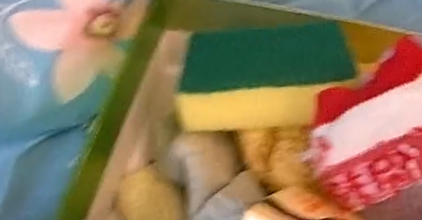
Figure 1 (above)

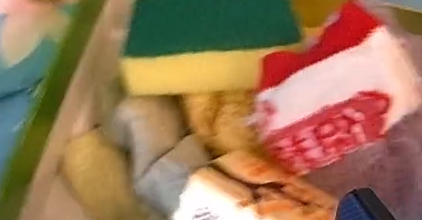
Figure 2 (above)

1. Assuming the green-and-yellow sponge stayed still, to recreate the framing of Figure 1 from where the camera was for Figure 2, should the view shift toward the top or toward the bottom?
toward the top
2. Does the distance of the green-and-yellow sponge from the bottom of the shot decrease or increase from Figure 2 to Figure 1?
decrease
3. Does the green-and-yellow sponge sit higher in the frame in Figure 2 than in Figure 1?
yes
